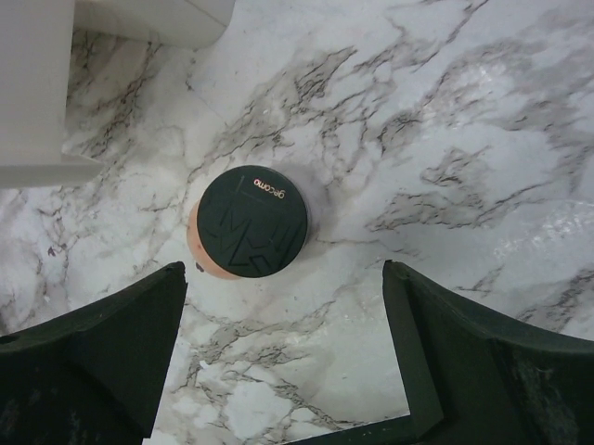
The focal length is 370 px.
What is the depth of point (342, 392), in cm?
23.5
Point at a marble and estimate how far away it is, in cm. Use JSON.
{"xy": [438, 118], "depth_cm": 19.1}
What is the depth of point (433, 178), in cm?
19.7
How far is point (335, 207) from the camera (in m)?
0.22
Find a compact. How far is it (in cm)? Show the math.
Location: (248, 226)
Opposite edges: (248, 166), (248, 276)
Size in pixels = 276 - 166 = 110 px
Real size: about 6.1 cm
Depth = focal length * real size / size in pixels = 370 * 6.1 / 110 = 20.5 cm
